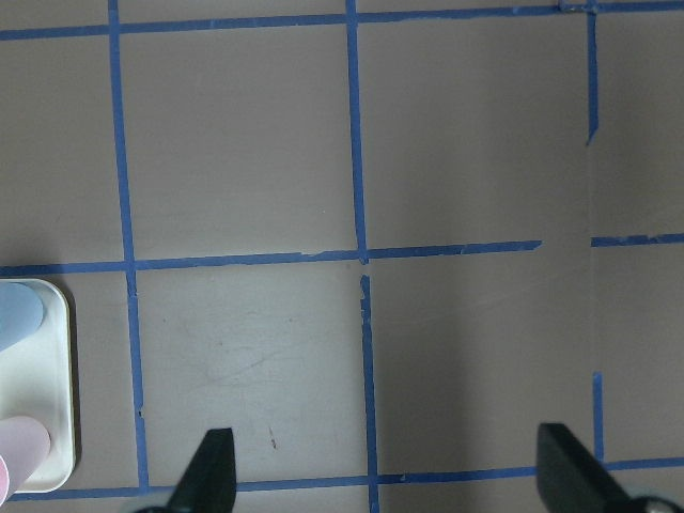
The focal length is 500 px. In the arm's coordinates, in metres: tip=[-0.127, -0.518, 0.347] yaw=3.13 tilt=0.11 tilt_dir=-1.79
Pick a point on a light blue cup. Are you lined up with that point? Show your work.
Light blue cup: pixel (19, 304)
Spot straight below the gripper: (353, 312)
Offset right in the image ≈ -0.314 m
Offset up in the image ≈ 0.021 m
Image right, in the arm's axes = (cos(yaw), sin(yaw)) = (cos(3.13), sin(3.13)) = (-1.000, 0.012)
Image up, in the arm's axes = (-sin(yaw), cos(yaw)) = (-0.012, -1.000)
Move = offset right · image right + offset up · image up = -0.314 · (-1.000, 0.012) + 0.021 · (-0.012, -1.000) = (0.314, -0.025) m
New position = tip + move = (-0.127, -0.518) + (0.314, -0.025) = (0.187, -0.543) m
Distance to move = √(0.314² + (-0.025)²) = 0.315 m
Lined up (within 0.02 m)? 0.315 ≥ 0.02, so no
